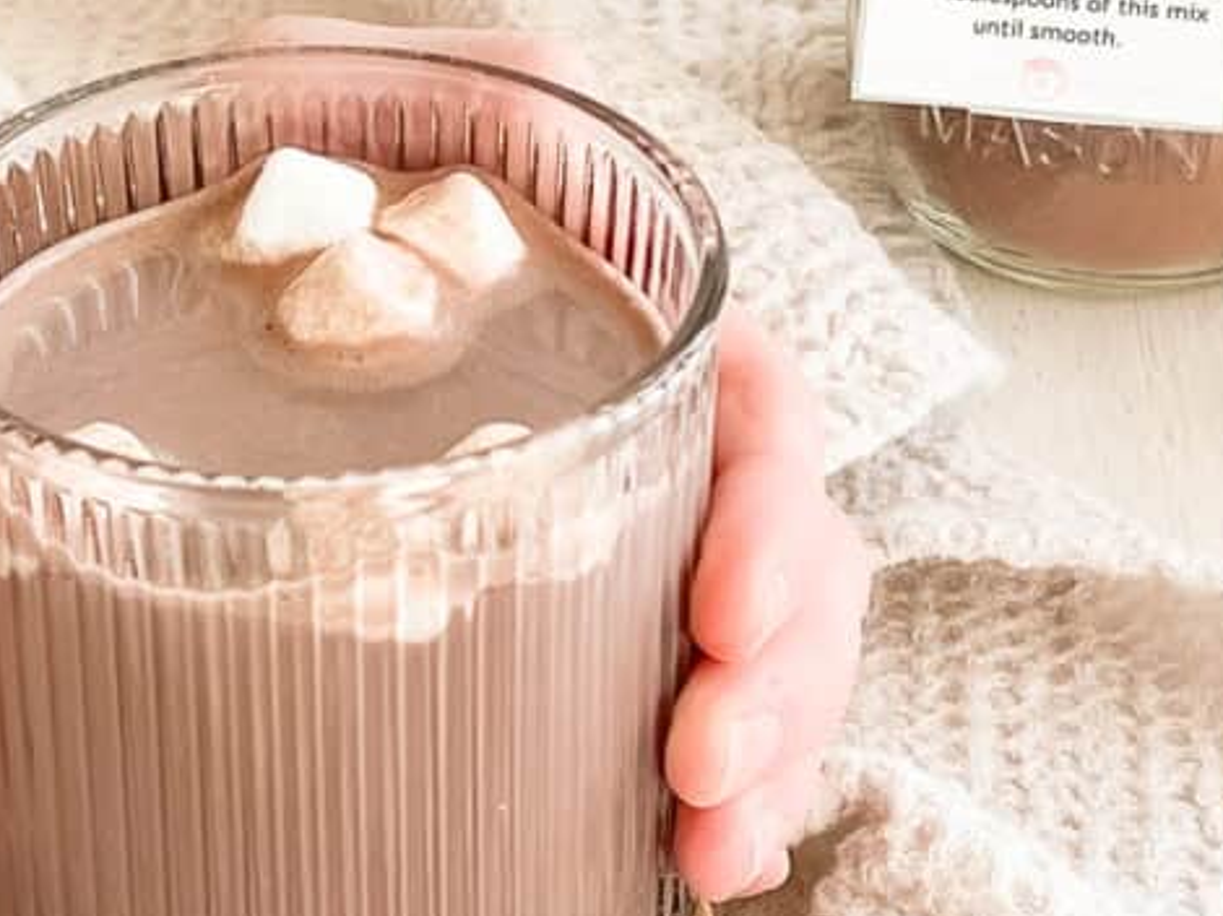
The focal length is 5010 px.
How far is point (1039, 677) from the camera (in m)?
0.652
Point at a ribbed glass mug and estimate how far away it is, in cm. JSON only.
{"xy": [282, 649], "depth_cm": 51.1}
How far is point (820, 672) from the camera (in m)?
0.578
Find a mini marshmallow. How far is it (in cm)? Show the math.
Location: (360, 297)
Edge pixels: (279, 313), (438, 284)
Size in the image = sqrt((438 - 279)**2 + (313 - 284)**2) = 162 px
True size ~ 1.7 cm
Distance from the camera = focal length * true size / size in the image = 5010 * 1.7 / 162 = 52.6 cm
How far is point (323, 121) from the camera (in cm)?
57.1
